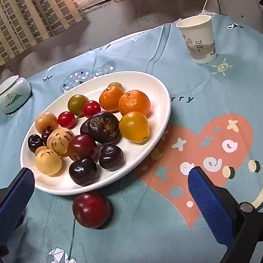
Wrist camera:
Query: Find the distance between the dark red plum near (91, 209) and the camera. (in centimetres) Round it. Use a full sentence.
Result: The range from the camera to the dark red plum near (91, 209) is 17 centimetres.
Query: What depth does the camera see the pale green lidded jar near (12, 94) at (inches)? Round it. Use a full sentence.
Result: The pale green lidded jar near (12, 94) is at a depth of 19 inches.
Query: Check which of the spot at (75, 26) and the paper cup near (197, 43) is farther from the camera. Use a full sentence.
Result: Between the spot at (75, 26) and the paper cup near (197, 43), the object deeper in the scene is the spot at (75, 26).
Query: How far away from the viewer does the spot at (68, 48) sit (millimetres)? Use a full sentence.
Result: Measured from the camera, the spot at (68, 48) is 1042 millimetres away.
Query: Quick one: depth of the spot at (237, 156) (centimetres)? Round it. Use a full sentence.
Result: The distance between the lens and the spot at (237, 156) is 18 centimetres.
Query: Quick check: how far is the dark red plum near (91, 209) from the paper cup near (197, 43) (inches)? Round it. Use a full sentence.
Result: Going straight from the dark red plum near (91, 209) to the paper cup near (197, 43) covers 12 inches.
